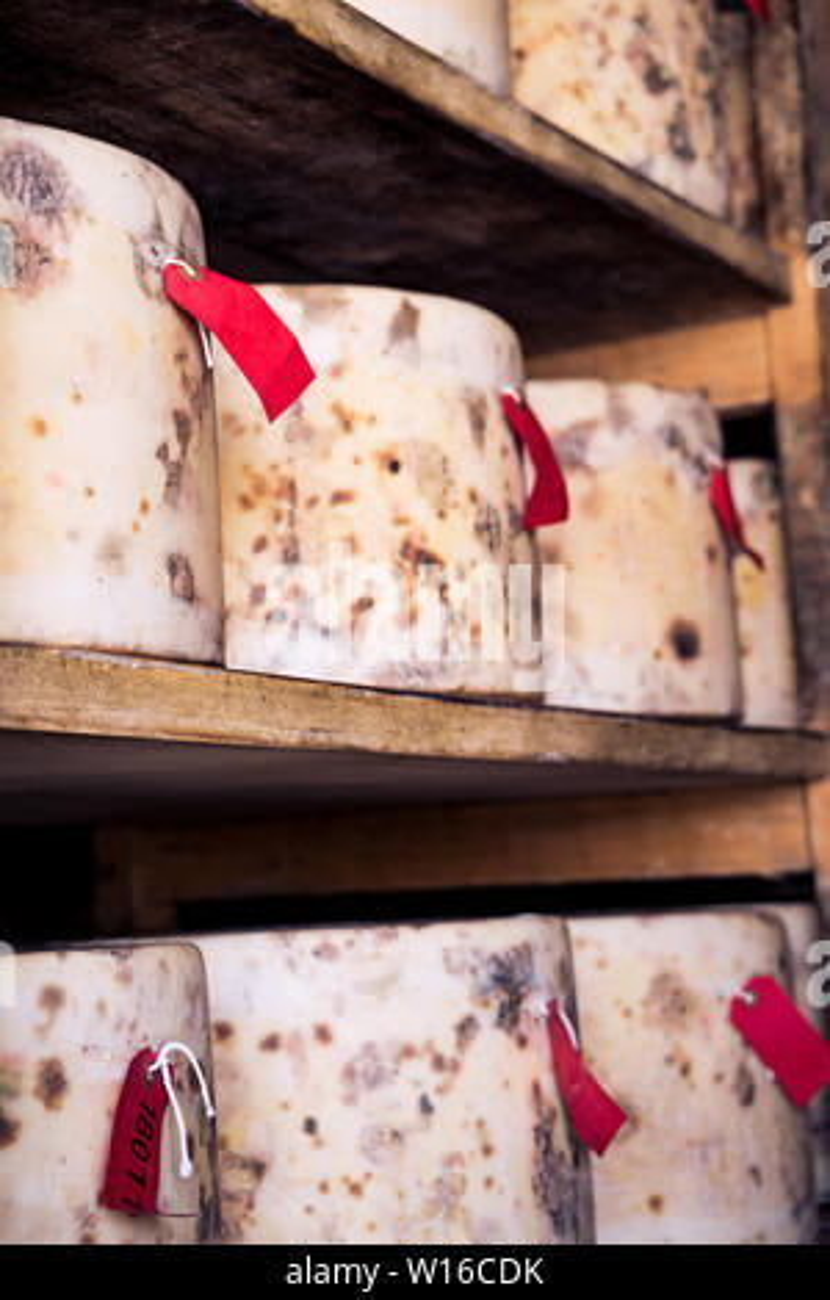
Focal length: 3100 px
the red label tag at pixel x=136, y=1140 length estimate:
0.09 m.
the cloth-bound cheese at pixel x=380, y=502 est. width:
0.24 m.
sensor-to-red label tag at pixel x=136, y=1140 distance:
1.62 m.
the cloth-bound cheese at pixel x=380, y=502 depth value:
1.85 m.
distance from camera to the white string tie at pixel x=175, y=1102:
1.66 m.
